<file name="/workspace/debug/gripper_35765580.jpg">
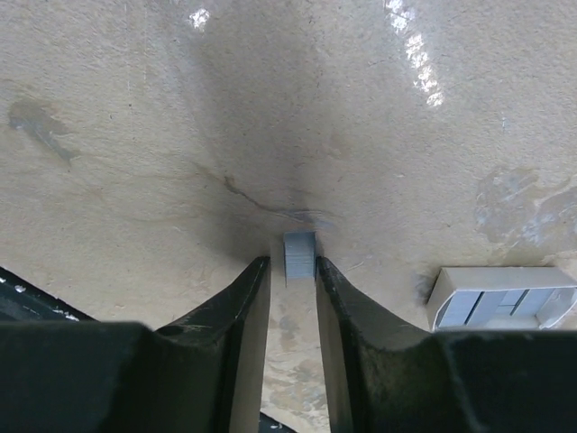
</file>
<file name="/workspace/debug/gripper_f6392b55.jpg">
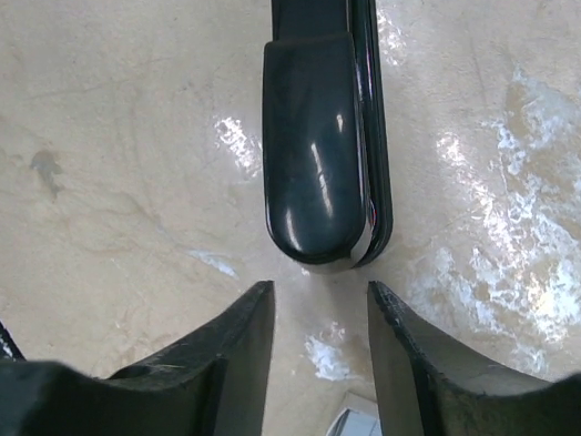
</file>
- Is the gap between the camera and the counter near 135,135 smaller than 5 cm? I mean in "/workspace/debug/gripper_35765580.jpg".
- no
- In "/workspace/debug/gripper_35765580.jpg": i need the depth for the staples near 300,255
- 14.7 cm
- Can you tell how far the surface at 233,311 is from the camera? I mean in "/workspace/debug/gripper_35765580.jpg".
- 8.7 cm
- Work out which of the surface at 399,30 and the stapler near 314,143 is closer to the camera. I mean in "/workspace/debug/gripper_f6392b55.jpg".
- the stapler near 314,143
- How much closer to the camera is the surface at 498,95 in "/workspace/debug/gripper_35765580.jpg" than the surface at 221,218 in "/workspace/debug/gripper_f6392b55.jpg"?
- 9.1 cm
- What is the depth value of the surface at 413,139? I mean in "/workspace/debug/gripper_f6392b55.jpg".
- 17.7 cm
